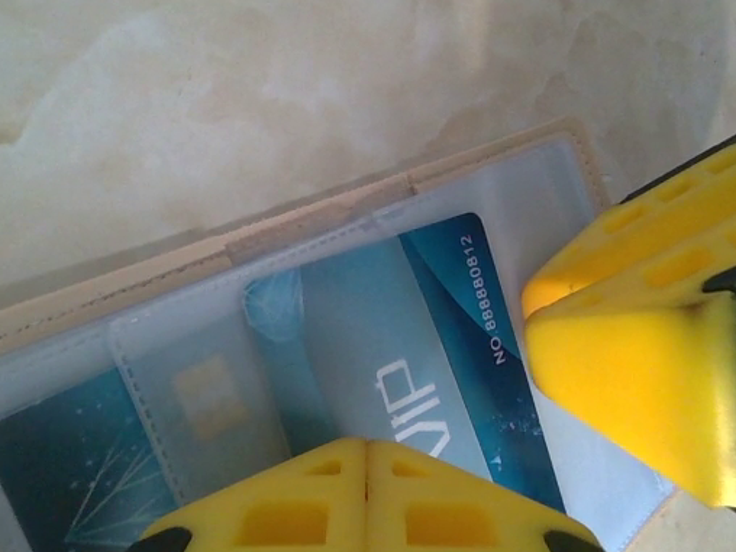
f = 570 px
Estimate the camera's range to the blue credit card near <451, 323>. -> 115 millimetres
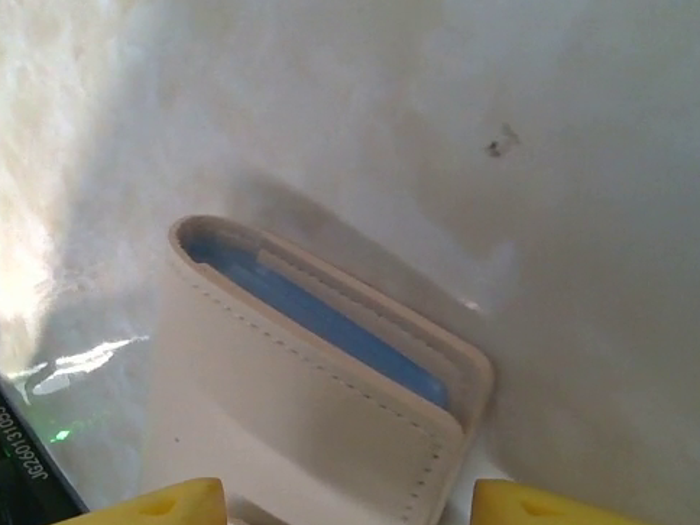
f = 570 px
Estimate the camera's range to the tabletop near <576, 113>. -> 84 millimetres
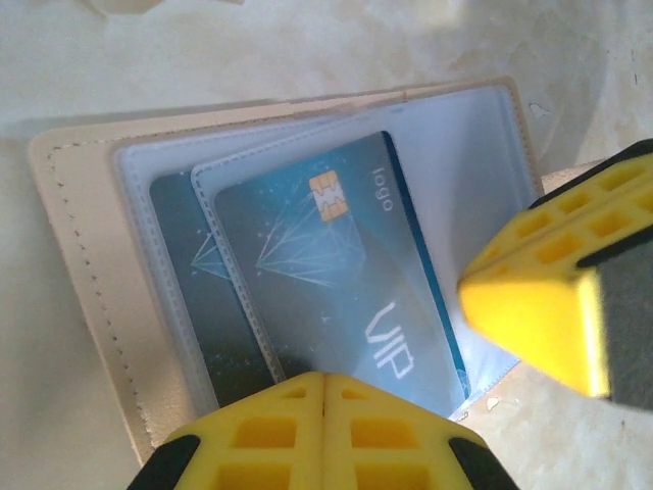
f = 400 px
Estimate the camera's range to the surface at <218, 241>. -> 90 millimetres
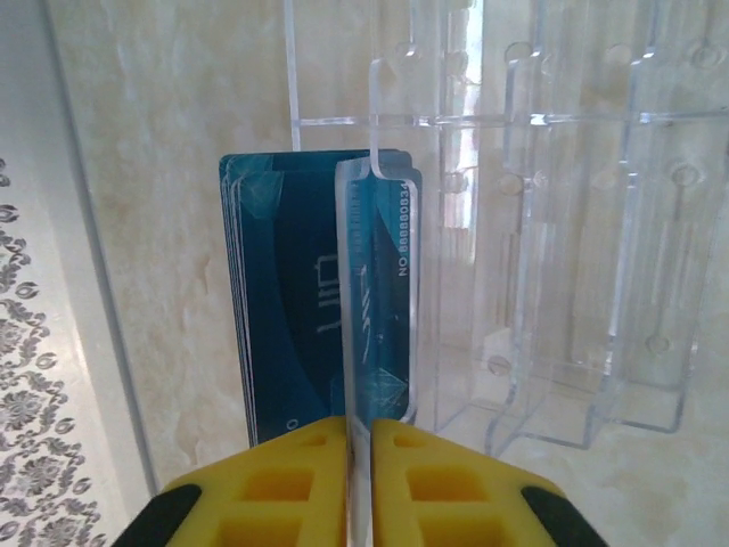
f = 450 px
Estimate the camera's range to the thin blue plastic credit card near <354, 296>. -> 111 millimetres
